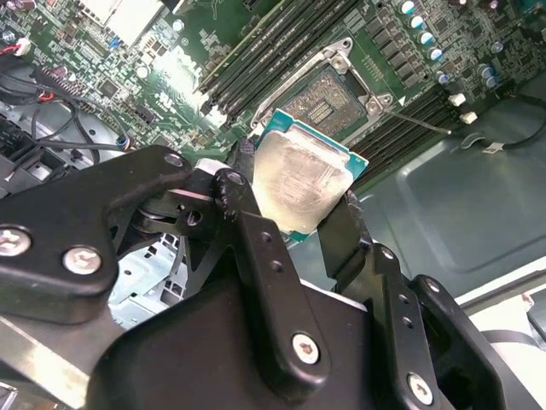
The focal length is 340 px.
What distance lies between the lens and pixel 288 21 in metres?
0.240

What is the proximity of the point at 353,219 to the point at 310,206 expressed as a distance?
22 millimetres

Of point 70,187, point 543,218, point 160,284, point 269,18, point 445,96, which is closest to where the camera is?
point 70,187

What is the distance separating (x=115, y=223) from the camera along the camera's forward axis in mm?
82

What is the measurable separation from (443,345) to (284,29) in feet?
0.737

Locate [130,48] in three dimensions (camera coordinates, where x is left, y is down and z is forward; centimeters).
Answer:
(10.7, -11.7, 25.3)

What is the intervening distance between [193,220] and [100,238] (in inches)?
1.68

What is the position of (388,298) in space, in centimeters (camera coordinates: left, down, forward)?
(-3.1, 2.5, 9.0)

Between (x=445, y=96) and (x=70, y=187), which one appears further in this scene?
(x=445, y=96)

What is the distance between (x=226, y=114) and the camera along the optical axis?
271 millimetres

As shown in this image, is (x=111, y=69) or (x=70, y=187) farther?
(x=111, y=69)

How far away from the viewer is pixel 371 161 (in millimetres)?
305

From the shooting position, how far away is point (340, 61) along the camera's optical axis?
0.820 feet

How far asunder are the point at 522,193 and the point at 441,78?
0.104 metres

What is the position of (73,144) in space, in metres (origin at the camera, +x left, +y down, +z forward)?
(0.164, -0.049, 0.279)

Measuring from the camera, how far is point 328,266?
5.37 inches

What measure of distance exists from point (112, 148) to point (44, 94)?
2.52 inches

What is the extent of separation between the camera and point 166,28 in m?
0.246

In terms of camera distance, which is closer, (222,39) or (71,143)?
(222,39)

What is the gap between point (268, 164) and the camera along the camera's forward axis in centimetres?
13.9

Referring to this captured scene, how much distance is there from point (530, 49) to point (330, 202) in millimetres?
226

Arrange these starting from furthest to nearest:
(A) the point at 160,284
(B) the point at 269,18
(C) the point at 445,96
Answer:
(A) the point at 160,284 > (C) the point at 445,96 > (B) the point at 269,18

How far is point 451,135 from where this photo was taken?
0.288 metres
